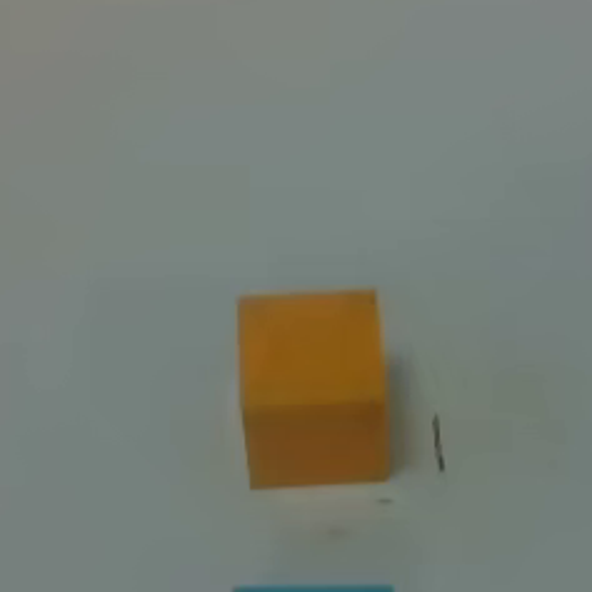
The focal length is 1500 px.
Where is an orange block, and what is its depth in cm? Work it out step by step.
Position in the image: (315, 420)
Opposite edges: (307, 292), (319, 482)
Size in the image = √((319 - 307)² + (482 - 292)²) = 190 px
True size ≈ 5.4 cm
Depth = focal length × true size / size in the image = 1500 × 5.4 / 190 = 42.6 cm
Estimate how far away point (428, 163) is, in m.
0.511
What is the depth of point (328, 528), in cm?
42.2
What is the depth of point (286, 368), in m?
0.410
